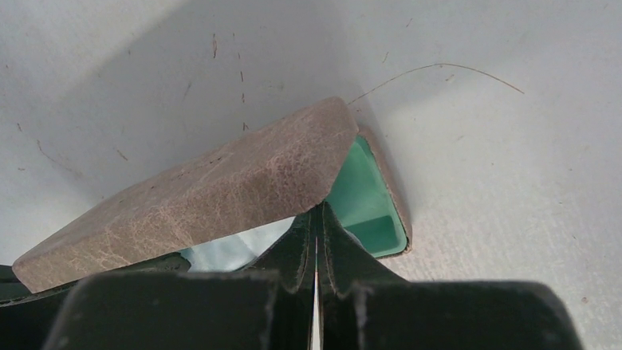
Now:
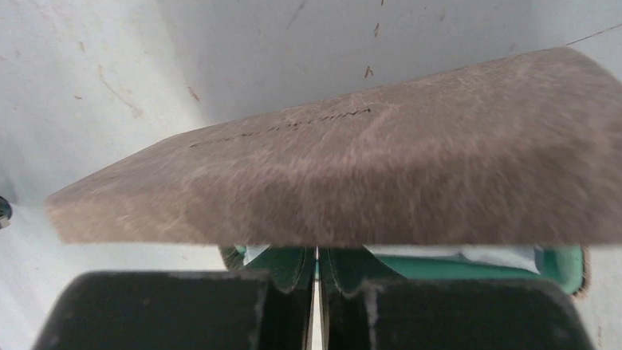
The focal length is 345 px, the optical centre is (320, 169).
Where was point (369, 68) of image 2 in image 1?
[245, 124]
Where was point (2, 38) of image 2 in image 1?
out of view
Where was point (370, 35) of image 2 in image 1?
[240, 101]
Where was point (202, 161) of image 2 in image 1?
[121, 215]
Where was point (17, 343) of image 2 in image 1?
out of view
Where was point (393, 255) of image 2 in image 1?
hidden
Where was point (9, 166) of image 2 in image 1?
out of view
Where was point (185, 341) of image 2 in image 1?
on the gripper
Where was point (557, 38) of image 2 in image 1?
[351, 94]
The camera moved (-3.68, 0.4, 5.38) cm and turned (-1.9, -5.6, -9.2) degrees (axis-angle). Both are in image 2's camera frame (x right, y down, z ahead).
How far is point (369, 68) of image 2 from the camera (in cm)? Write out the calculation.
Match in image 1: (245, 124)
Lens distortion: small
With the camera's turn undone = (245, 124) rotated by (1.9, 5.6, 9.2) degrees = (288, 104)
Shift in x = 288 − 369 = -81 px
Pixels from centre = 288 − 320 = -32 px
Depth = (focal length × move right − pixels from centre × move ahead) / shift = (345 × (-3.68) − (-32) × 5.38) / (-81) = (-1269.6 − (-172.16)) / (-81) = -1097.44 / (-81) = 13.5 cm
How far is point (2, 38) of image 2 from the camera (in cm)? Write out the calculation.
Match in image 1: out of view, so can't triangulate
Depth by eye ≈ 23.9 cm
